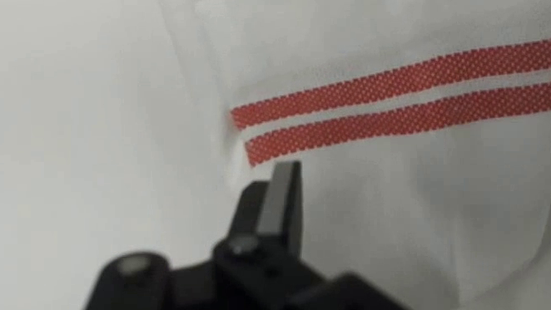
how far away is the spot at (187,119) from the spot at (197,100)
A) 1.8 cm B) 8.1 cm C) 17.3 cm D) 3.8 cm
A
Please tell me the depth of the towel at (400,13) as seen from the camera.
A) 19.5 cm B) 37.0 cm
A
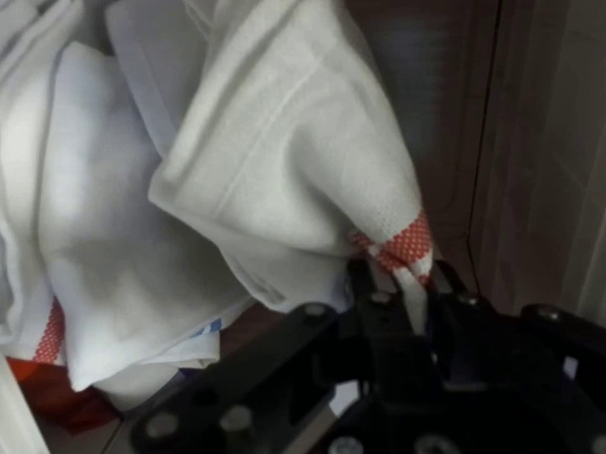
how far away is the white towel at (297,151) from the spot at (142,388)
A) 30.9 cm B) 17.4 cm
B
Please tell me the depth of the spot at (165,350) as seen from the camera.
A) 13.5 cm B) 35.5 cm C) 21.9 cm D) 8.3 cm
C
